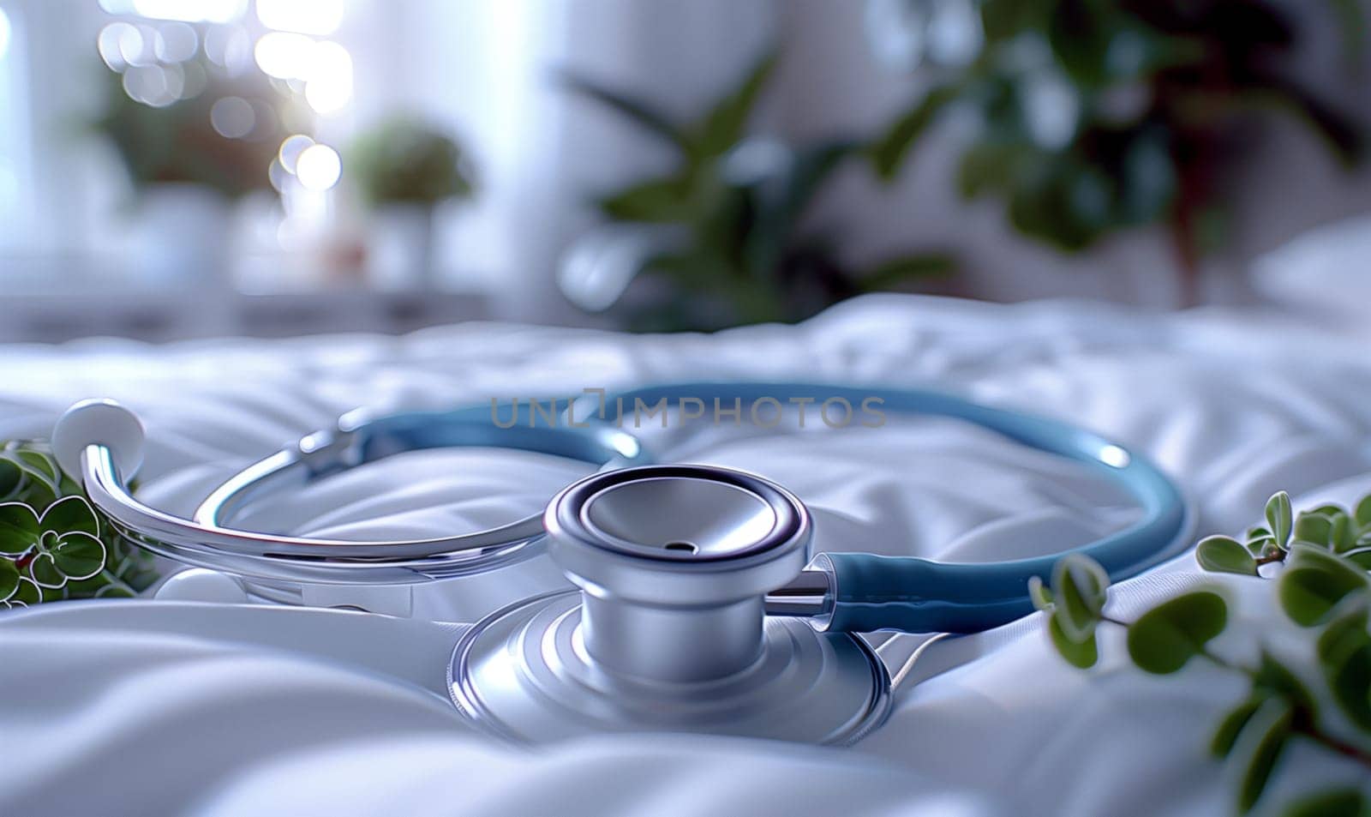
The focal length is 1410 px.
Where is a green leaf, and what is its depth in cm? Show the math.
Location: (627, 109)
Endpoints: (562, 75), (689, 144)
Size in pixels = √((689 − 562)² + (144 − 75)²) = 145 px
True size ≈ 10.3 cm
Depth = focal length × true size / size in pixels = 1410 × 10.3 / 145 = 100.2 cm
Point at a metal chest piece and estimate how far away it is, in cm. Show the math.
Location: (671, 622)
Endpoints: (461, 639), (860, 639)
Size in pixels = 860 − 461 = 399 px
True size ≈ 4.7 cm
Depth = focal length × true size / size in pixels = 1410 × 4.7 / 399 = 16.6 cm
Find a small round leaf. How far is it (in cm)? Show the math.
Location: (1176, 631)
Endpoints: (1133, 659), (1224, 601)
Size in pixels = √((1224 − 1133)² + (659 − 601)²) = 108 px
True size ≈ 1.2 cm
Depth = focal length × true size / size in pixels = 1410 × 1.2 / 108 = 15.7 cm
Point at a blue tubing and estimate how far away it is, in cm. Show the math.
Location: (946, 580)
Endpoints: (609, 420), (1185, 547)
Size in pixels = √((1185 − 609)² + (547 − 420)²) = 590 px
True size ≈ 8.0 cm
Depth = focal length × true size / size in pixels = 1410 × 8.0 / 590 = 19.1 cm
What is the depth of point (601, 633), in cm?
16.8
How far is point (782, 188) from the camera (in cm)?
97.6
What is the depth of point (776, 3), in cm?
119.5
